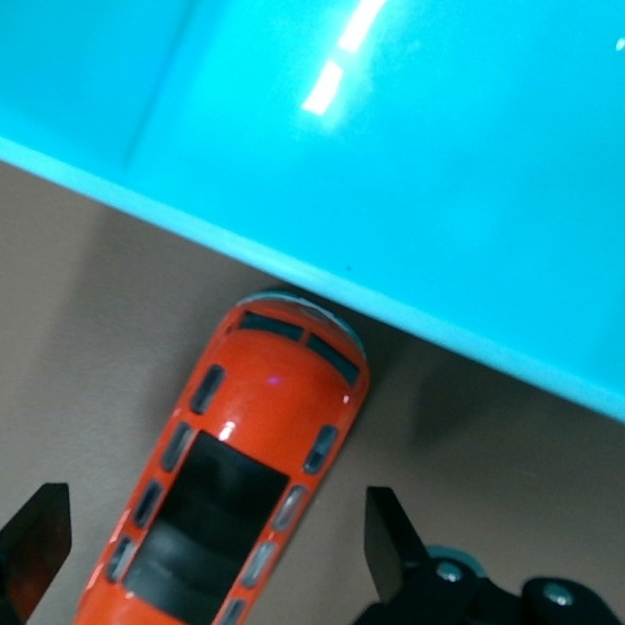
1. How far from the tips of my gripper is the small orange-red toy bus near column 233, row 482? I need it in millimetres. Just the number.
29
